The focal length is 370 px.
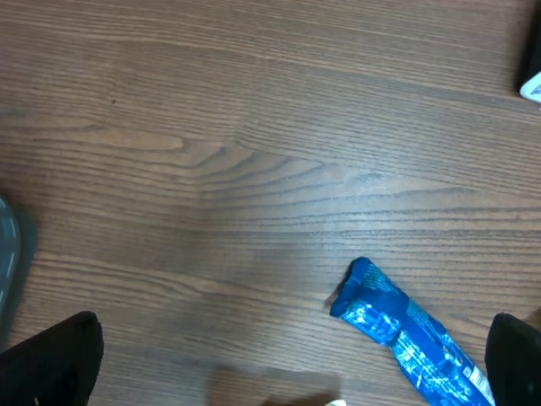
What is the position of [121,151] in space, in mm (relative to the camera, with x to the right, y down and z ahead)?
(-137, -47, 345)

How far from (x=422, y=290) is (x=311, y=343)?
114 mm

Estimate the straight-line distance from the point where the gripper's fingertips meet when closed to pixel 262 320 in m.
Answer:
0.250

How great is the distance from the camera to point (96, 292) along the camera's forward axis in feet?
1.107

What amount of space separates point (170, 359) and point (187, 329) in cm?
3.0

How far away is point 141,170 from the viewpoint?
0.344m

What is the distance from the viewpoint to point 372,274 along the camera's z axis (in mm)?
321

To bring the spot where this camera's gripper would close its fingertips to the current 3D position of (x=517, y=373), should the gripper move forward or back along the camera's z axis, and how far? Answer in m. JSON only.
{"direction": "back", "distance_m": 0.021}

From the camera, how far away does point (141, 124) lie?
1.136ft

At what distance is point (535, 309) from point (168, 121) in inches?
15.34

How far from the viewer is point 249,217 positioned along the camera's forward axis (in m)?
0.340

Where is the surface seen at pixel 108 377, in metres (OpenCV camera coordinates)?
(-0.145, 0.156, 0.333)

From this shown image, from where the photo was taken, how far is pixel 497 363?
81 millimetres

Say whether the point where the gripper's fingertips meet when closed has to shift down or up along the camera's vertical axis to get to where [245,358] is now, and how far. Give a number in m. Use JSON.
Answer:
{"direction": "down", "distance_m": 0.107}

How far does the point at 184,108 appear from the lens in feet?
1.137

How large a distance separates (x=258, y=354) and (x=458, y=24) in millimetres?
370

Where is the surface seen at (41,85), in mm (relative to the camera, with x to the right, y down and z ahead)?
(-213, -110, 350)

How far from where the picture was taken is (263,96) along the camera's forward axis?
0.347m

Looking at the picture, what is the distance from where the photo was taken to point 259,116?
0.345 meters

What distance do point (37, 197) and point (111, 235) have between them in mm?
75

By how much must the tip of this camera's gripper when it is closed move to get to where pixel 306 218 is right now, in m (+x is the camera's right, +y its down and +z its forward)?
(0.029, -0.020, 0.244)

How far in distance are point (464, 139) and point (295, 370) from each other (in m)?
0.270
